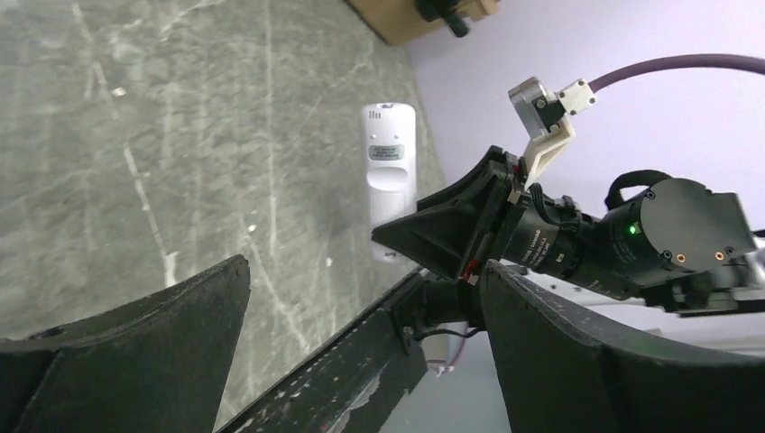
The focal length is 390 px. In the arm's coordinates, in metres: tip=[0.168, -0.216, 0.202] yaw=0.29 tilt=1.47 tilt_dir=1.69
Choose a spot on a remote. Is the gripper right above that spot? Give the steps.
Remote: at (389, 119)
Going straight down, the gripper lands at: (114, 321)
Offset right in the picture: about 0.076 m
Offset up in the picture: about 0.149 m
Picture right, in the arm's axes = (cos(yaw), sin(yaw)) = (cos(0.29), sin(0.29)) = (0.958, 0.286)
Picture up, in the arm's axes = (-sin(yaw), cos(yaw)) = (-0.286, 0.958)
Move = offset right * picture right + offset up * picture up = 0.076 * (0.958, 0.286) + 0.149 * (-0.286, 0.958) = (0.030, 0.164) m
New position = tip + move = (0.168, -0.216) + (0.030, 0.164) = (0.198, -0.052) m
Length of the move = sqrt(0.030^2 + 0.164^2) = 0.167 m
Lined up (within 0.02 m)? 0.167 >= 0.02, so no
